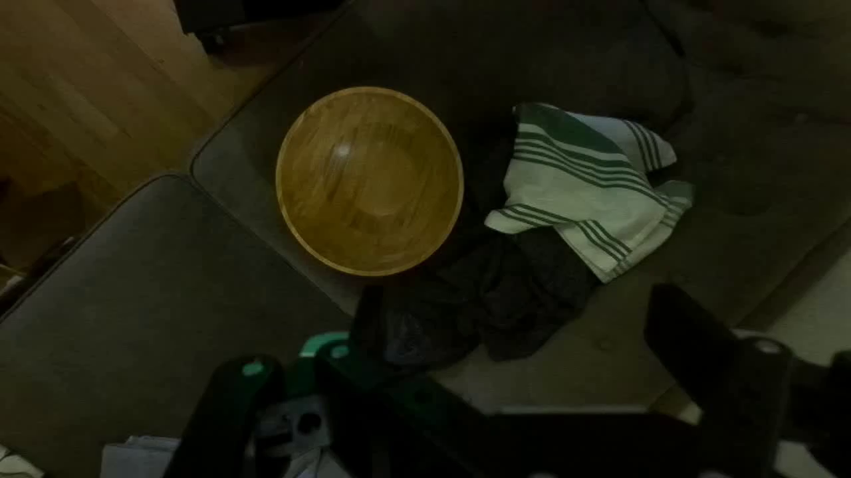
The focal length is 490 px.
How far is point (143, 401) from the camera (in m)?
0.853
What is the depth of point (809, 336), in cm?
76.1
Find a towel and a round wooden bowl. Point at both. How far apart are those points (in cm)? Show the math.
Towel: at (580, 191), depth ≈ 80.4 cm
Round wooden bowl: at (370, 174), depth ≈ 84.3 cm
Offset across the image ≈ 35.3 cm
Depth offset = 84.3 - 80.4 = 3.9 cm
Total distance = √(offset across the image² + depth offset²) = √(35.3² + 3.9²) = 35.5 cm
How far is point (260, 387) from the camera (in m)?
0.100
